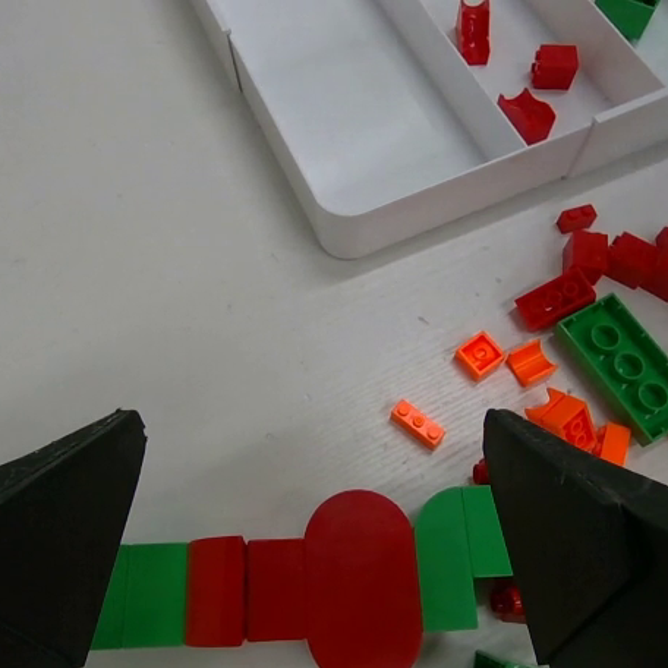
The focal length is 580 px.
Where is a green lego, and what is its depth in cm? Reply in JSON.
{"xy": [446, 574], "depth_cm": 19.5}
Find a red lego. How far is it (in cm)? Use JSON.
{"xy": [555, 65], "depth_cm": 30.7}
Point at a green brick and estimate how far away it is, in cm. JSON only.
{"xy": [654, 396], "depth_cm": 24.8}
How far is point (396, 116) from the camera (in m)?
0.317
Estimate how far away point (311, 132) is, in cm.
31.5
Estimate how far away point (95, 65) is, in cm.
34.6
